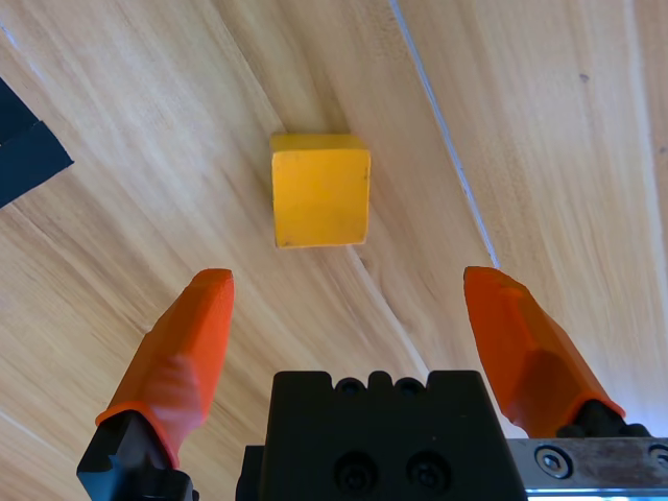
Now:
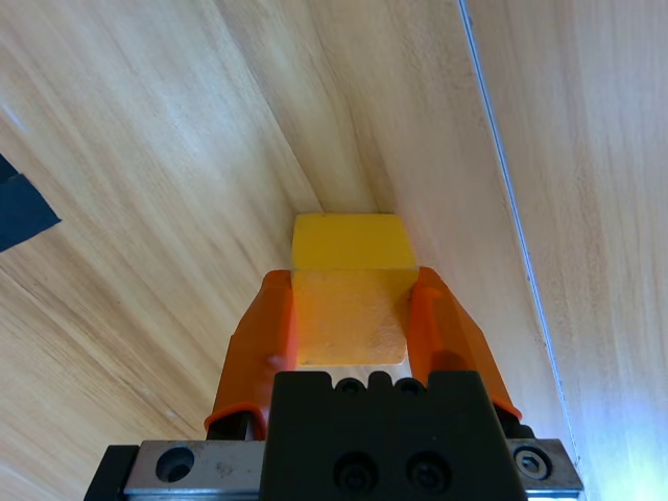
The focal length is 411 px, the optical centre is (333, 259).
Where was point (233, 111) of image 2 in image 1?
[213, 57]
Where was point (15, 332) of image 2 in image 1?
[31, 274]
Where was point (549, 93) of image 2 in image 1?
[454, 30]
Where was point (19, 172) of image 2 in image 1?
[39, 120]
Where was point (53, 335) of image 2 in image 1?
[65, 275]
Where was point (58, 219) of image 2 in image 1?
[72, 161]
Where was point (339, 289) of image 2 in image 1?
[308, 183]
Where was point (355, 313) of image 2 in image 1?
[323, 205]
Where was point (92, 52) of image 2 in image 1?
[100, 13]
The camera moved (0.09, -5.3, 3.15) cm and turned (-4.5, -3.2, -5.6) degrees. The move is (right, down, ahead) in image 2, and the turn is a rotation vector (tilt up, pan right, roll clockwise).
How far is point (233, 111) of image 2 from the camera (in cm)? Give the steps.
Same point in image 1: (213, 57)
Lens distortion: small
With the camera's turn undone = (213, 57) rotated by (4.5, 3.2, 5.6) degrees = (255, 8)
Parallax in y = 8 − 111 = -103 px
Pixels from centre = 8 − 259 = -251 px
Depth = (focal length × move down − pixels from centre × move ahead) / parallax = (411 × (-5.3) − (-251) × 3.15) / (-103) = (-2178.3 − (-790.65)) / (-103) = -1387.65 / (-103) = 13.5 cm
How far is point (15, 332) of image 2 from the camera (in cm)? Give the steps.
Same point in image 1: (31, 274)
Lens distortion: small
With the camera's turn undone = (31, 274) rotated by (4.5, 3.2, 5.6) degrees = (66, 214)
Parallax in y = 214 − 332 = -118 px
Pixels from centre = 214 − 259 = -45 px
Depth = (focal length × move down − pixels from centre × move ahead) / parallax = (411 × (-5.3) − (-45) × 3.15) / (-118) = (-2178.3 − (-141.75)) / (-118) = -2036.55 / (-118) = 17.3 cm
